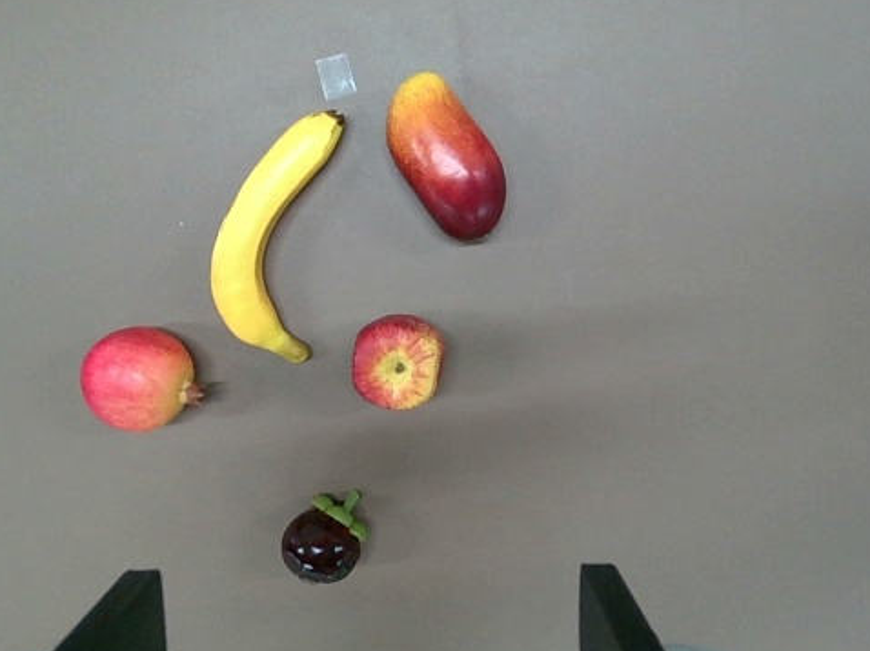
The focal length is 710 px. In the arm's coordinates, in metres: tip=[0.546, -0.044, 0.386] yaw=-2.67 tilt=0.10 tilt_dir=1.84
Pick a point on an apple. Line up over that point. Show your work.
Apple: pixel (397, 362)
Where the gripper would land: (418, 302)
Error right in the picture ≈ -0.014 m
Error up in the picture ≈ -0.032 m
Picture right, in the arm's axes = (cos(yaw), sin(yaw)) = (cos(-2.67), sin(-2.67)) = (-0.891, -0.454)
Picture up, in the arm's axes = (-sin(yaw), cos(yaw)) = (0.454, -0.891)
Move = error right · picture right + error up · picture up = -0.014 · (-0.891, -0.454) + (-0.032) · (0.454, -0.891) = (-0.002, 0.035) m
Goal = tip + move = (0.546, -0.044) + (-0.002, 0.035) = (0.544, -0.009) m
Length of the move = √((-0.002)² + 0.035²) = 0.035 m
Lined up before the move (within 0.02 m)? 0.035 ≥ 0.02, so no
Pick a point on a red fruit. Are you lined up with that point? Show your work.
Red fruit: pixel (137, 373)
Where the gripper would land: (418, 302)
Error right in the picture ≈ -0.199 m
Error up in the picture ≈ -0.038 m
Picture right, in the arm's axes = (cos(yaw), sin(yaw)) = (cos(-2.67), sin(-2.67)) = (-0.891, -0.454)
Picture up, in the arm's axes = (-sin(yaw), cos(yaw)) = (0.454, -0.891)
Move = error right · picture right + error up · picture up = -0.199 · (-0.891, -0.454) + (-0.038) · (0.454, -0.891) = (0.160, 0.124) m
Goal = tip + move = (0.546, -0.044) + (0.160, 0.124) = (0.706, 0.080) m
Length of the move = √(0.160² + 0.124²) = 0.202 m
Lined up (within 0.02 m)? 0.202 ≥ 0.02, so no
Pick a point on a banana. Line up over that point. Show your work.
Banana: pixel (299, 153)
Where the gripper would land: (418, 302)
Error right in the picture ≈ -0.081 m
Error up in the picture ≈ 0.113 m
Picture right, in the arm's axes = (cos(yaw), sin(yaw)) = (cos(-2.67), sin(-2.67)) = (-0.891, -0.454)
Picture up, in the arm's axes = (-sin(yaw), cos(yaw)) = (0.454, -0.891)
Move = error right · picture right + error up · picture up = -0.081 · (-0.891, -0.454) + 0.113 · (0.454, -0.891) = (0.123, -0.064) m
Goal = tip + move = (0.546, -0.044) + (0.123, -0.064) = (0.669, -0.108) m
Length of the move = √(0.123² + (-0.064)²) = 0.139 m
Lined up before the move (within 0.02 m)? 0.139 ≥ 0.02, so no
